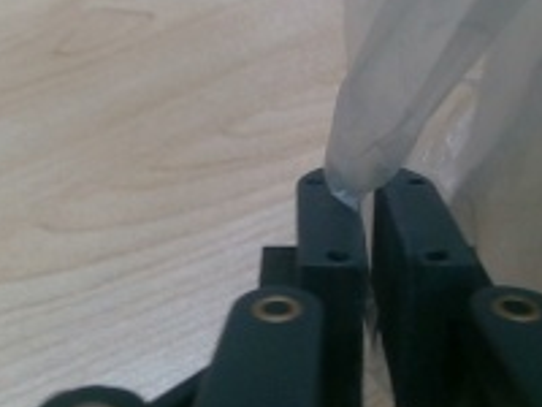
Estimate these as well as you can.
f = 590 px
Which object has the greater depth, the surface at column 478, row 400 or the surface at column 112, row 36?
the surface at column 112, row 36
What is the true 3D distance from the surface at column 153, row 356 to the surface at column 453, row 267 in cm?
about 8.2 cm
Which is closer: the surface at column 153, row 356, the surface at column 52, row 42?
the surface at column 153, row 356
